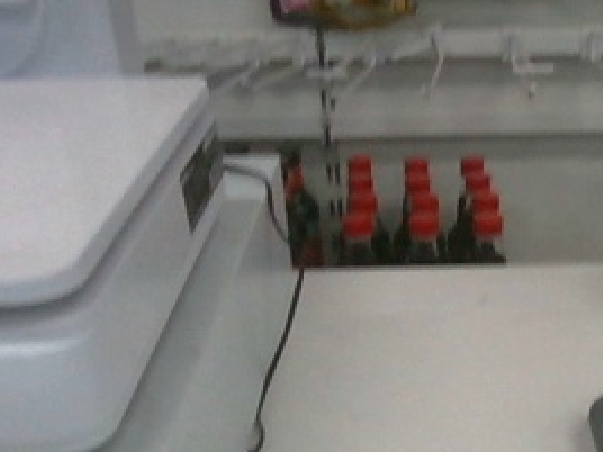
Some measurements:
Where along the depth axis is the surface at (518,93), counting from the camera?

1138 millimetres.

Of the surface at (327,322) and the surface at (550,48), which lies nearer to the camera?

The surface at (327,322).

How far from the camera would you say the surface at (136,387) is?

374 millimetres.

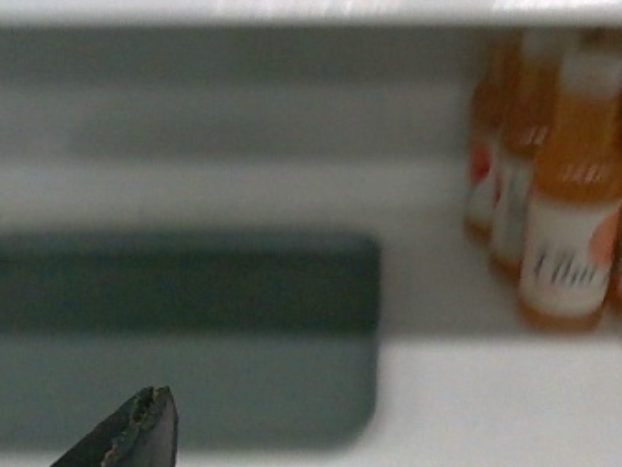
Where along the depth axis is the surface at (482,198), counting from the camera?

587 millimetres.

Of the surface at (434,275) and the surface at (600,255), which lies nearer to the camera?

The surface at (600,255).

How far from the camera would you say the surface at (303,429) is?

439 millimetres.

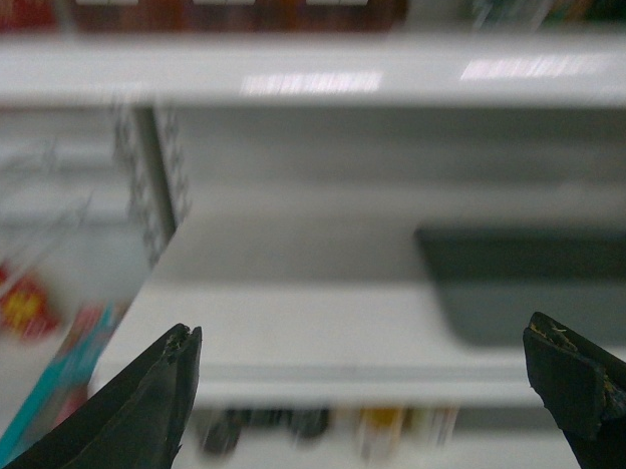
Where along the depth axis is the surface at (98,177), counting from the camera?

639 millimetres.

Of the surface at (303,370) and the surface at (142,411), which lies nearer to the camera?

The surface at (142,411).

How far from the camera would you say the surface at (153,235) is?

706 millimetres.

